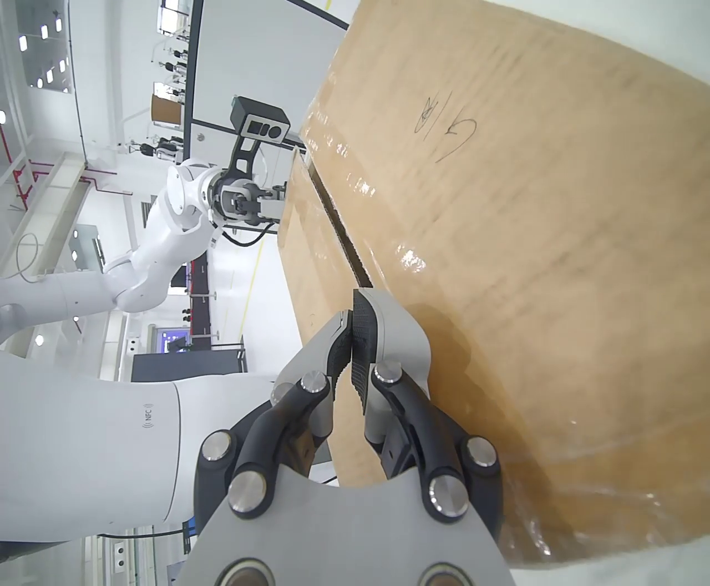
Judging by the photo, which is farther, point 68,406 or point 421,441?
point 68,406

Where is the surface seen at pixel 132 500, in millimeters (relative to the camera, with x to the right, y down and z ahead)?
(-273, 251, 315)

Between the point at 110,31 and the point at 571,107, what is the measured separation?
6.080m

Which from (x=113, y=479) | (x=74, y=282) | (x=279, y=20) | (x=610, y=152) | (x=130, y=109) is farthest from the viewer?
(x=130, y=109)

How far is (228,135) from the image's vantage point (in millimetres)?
750

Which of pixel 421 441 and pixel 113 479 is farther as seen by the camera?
pixel 113 479

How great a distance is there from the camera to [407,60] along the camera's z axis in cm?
11.9

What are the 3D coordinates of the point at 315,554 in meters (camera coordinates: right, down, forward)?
(-0.007, 0.051, 0.053)

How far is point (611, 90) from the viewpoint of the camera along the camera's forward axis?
0.198 feet

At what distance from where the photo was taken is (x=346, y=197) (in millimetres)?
163

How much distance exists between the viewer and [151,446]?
1.123 ft

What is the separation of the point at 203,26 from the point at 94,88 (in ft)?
18.151

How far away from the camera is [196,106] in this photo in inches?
26.71

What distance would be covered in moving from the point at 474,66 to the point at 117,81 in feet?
20.280

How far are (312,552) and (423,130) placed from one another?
13.9 centimetres

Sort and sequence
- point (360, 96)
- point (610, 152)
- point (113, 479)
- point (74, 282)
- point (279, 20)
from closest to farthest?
point (610, 152), point (360, 96), point (113, 479), point (74, 282), point (279, 20)

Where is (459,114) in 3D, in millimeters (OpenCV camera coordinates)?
(40, -68, 96)

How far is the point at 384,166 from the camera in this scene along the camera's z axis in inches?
5.20

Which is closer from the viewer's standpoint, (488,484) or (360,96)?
(488,484)

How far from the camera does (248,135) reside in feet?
1.066

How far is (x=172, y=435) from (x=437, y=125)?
0.458 metres

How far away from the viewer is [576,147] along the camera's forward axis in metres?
0.072

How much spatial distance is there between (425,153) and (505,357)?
3.32 inches
